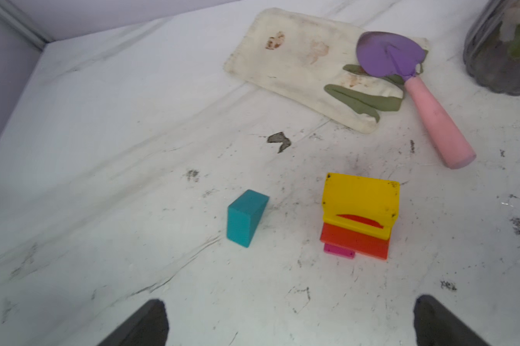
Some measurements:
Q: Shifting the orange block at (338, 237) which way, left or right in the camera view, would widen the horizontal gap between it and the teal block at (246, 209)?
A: Right.
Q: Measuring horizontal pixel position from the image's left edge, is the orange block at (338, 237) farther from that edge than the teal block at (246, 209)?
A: Yes.
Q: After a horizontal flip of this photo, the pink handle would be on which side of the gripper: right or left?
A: Left.
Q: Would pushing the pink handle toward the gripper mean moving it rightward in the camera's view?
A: No.
